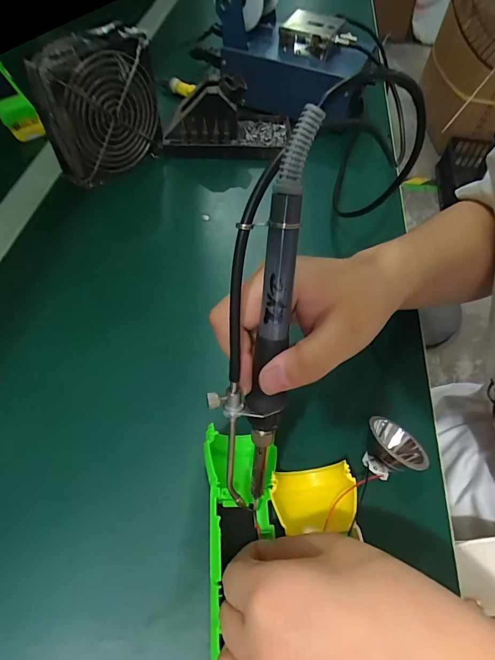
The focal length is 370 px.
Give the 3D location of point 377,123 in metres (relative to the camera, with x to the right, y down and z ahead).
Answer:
(0.204, -0.324, 0.577)

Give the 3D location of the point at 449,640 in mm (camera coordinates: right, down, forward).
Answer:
(73, 112, 132)

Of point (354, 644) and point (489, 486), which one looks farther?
point (489, 486)

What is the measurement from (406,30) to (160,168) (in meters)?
2.111

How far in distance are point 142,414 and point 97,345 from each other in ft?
0.395

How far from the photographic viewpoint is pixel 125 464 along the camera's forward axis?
52.8 cm

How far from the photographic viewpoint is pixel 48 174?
43.0 cm

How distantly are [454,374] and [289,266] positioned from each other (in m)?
1.154

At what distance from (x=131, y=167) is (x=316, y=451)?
37.4cm

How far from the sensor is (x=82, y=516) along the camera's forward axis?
49.3 centimetres

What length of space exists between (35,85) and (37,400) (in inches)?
15.07

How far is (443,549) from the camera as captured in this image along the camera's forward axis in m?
0.235

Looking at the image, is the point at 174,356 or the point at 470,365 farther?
the point at 470,365

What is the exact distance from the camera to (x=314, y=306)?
0.600 feet

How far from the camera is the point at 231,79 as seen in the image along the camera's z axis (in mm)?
420

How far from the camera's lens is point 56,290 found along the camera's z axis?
486mm

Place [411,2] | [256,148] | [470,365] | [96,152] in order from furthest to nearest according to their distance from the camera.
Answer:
[411,2], [470,365], [256,148], [96,152]

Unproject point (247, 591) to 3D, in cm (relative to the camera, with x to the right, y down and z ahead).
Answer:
(0.0, 11.3, 15.9)

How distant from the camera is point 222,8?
450 mm

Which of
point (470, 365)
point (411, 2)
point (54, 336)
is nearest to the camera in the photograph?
point (54, 336)

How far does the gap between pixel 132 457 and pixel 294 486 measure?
0.354 meters

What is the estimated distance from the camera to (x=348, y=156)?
0.597 metres

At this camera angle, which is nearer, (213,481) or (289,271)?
(289,271)
